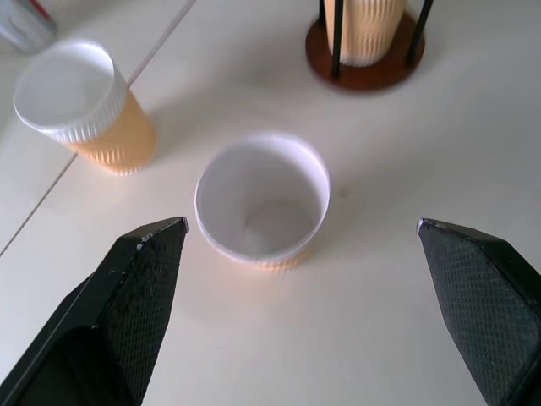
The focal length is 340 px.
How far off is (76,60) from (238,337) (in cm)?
23.4

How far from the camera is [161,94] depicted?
317 mm

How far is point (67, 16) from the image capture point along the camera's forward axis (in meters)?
0.36

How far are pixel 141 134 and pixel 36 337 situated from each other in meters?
0.24

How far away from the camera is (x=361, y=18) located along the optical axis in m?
0.24

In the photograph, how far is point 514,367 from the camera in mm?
62

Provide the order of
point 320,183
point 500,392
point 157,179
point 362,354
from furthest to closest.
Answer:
1. point 157,179
2. point 362,354
3. point 320,183
4. point 500,392

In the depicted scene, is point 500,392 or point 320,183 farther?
point 320,183

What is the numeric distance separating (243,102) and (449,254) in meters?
0.25

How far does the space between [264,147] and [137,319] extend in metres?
0.15

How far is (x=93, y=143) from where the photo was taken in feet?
0.79

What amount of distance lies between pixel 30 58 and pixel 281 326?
0.38 metres

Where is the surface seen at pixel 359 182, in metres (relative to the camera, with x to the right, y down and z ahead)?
(0.071, -0.017, 0.265)

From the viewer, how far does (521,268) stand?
67 mm

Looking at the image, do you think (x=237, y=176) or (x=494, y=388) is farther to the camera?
(x=237, y=176)

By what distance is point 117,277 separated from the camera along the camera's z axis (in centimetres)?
6.5

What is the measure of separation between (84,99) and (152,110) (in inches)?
3.05

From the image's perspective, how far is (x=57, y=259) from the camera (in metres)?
0.28

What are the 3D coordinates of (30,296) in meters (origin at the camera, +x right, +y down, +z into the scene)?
(-0.198, 0.077, 0.272)

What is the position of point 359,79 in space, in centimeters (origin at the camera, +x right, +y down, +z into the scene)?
(7.6, -10.6, 28.3)

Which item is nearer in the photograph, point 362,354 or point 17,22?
point 362,354

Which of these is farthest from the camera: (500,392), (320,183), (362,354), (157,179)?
(157,179)

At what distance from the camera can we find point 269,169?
0.22 m
